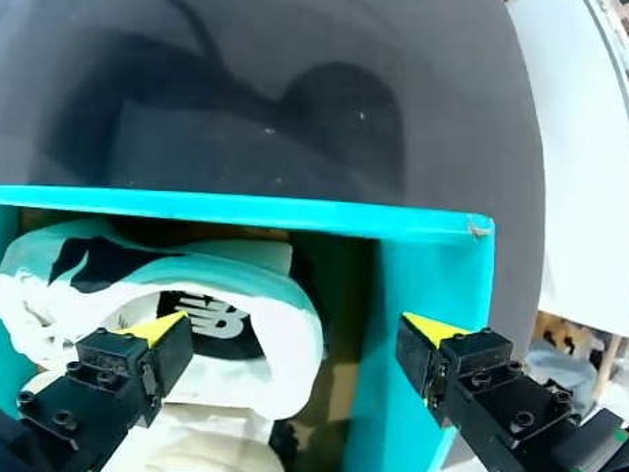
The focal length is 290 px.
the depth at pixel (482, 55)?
About 9.8 in from the camera.

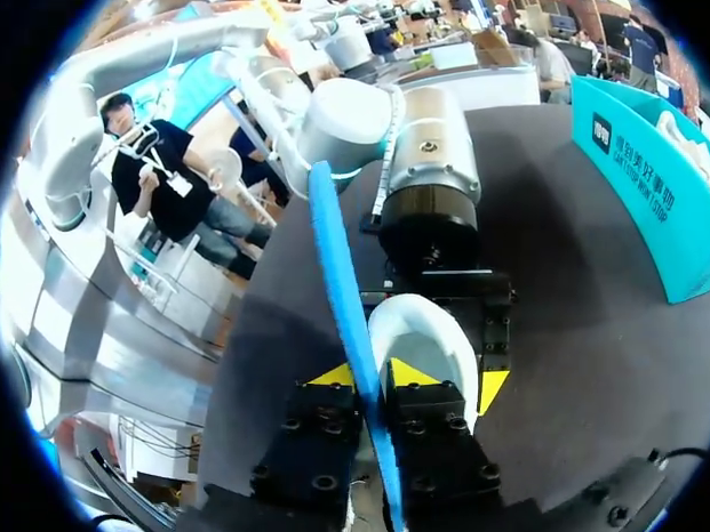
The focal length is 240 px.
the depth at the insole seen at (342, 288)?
About 3.3 in from the camera.

